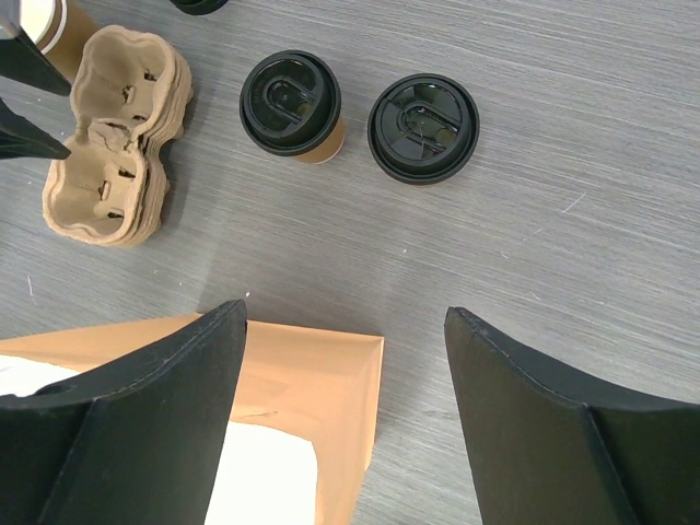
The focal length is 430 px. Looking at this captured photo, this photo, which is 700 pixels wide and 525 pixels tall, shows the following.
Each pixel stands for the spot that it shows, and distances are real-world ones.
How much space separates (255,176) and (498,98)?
0.262 m

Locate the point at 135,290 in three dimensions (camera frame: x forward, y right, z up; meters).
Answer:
(0.487, -0.247, -0.032)

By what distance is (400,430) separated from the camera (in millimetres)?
428

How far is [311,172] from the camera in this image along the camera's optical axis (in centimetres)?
45.4

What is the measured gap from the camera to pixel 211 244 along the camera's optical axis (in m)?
0.471

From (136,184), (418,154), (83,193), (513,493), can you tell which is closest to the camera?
(513,493)

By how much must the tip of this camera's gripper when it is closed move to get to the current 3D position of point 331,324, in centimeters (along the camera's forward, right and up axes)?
(29.5, -1.8, -4.6)

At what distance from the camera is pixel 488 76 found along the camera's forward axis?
42.4cm

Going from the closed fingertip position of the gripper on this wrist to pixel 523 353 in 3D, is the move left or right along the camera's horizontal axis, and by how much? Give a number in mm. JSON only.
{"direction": "right", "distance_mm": 42}

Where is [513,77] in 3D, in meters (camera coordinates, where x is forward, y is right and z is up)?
(0.420, 0.160, 0.182)

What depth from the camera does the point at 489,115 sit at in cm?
42.2

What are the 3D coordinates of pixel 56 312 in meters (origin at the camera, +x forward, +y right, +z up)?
(0.505, -0.352, -0.060)

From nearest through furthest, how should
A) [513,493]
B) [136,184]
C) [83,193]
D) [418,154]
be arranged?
[513,493] < [418,154] < [136,184] < [83,193]

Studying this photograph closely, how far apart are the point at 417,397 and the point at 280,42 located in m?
0.403

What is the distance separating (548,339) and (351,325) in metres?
0.191

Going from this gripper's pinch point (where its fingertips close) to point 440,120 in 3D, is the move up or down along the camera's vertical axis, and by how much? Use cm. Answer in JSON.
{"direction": "up", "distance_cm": 12.8}

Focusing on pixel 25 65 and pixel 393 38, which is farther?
pixel 393 38

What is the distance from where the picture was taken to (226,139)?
0.472 meters

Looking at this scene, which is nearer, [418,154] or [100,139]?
[418,154]

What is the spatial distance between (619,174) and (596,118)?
5.8 cm

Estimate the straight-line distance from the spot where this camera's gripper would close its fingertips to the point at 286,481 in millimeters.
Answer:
81

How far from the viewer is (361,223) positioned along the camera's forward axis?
442mm

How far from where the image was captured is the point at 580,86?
0.408 meters

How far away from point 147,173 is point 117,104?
0.094 metres

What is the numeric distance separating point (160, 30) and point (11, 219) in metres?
0.293

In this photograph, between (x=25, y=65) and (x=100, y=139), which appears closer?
(x=25, y=65)

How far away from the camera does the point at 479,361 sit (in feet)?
0.358
